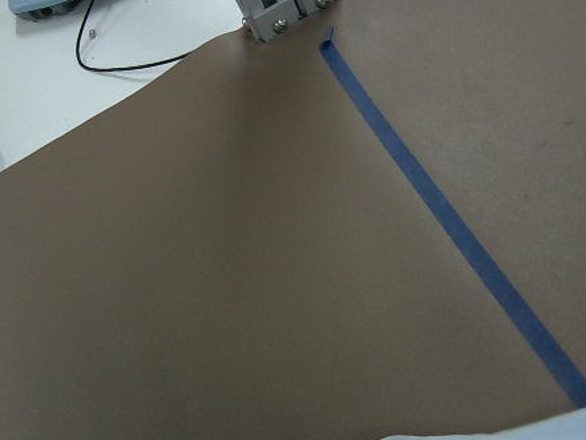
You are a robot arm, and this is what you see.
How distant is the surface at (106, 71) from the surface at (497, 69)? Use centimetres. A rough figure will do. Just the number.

42

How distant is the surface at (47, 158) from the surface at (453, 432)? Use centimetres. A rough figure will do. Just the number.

32

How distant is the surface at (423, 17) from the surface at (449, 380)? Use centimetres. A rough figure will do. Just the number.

22

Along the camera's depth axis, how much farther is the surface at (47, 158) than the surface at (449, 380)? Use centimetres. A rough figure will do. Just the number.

16

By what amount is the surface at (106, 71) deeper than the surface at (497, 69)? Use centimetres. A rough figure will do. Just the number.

28

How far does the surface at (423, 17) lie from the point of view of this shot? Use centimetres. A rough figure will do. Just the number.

38

